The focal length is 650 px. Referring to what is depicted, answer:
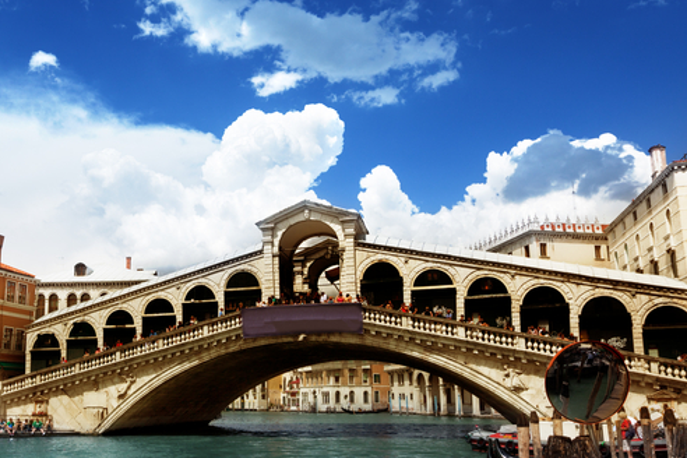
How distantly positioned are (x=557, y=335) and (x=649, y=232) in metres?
13.9

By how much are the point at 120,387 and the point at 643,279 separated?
67.9ft

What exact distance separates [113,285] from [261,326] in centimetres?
2423

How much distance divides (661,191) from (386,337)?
17476 millimetres

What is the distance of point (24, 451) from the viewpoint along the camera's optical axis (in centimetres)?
2006

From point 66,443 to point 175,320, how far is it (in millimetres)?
9523

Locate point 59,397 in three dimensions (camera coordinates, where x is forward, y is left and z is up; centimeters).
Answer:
(2600, 1235, -730)

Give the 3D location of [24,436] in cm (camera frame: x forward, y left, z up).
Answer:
(2422, 1313, -854)

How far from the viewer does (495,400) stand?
24.5 meters

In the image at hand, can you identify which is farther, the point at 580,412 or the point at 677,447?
the point at 677,447

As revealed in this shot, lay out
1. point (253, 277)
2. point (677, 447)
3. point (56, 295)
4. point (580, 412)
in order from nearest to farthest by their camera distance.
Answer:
point (580, 412) → point (677, 447) → point (253, 277) → point (56, 295)

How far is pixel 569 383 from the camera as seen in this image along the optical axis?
576cm

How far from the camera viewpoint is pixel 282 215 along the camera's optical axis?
29.3 meters

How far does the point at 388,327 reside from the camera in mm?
23753

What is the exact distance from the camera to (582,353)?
5764 mm

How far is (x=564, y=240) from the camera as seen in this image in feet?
168

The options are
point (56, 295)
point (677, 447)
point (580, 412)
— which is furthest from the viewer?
point (56, 295)

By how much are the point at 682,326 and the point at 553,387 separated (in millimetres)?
22693

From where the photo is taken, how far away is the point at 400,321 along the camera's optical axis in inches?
938

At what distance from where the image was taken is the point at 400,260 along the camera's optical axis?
96.2 ft

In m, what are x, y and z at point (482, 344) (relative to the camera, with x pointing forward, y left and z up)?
(22.58, -4.42, -3.91)
